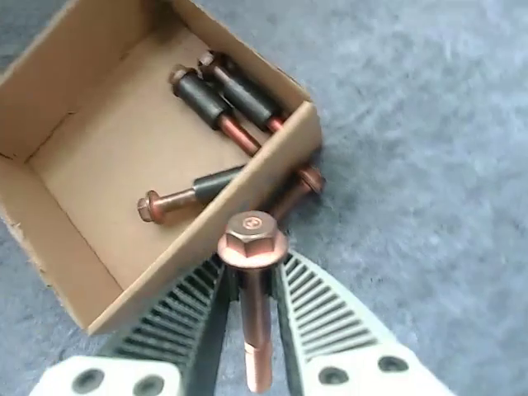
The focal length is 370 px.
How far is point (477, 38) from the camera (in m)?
0.209
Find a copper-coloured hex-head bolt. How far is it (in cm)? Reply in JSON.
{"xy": [252, 245], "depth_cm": 11.3}
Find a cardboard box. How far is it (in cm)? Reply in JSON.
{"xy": [96, 131], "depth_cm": 25.7}
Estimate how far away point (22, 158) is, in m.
0.259
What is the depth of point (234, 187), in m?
0.174
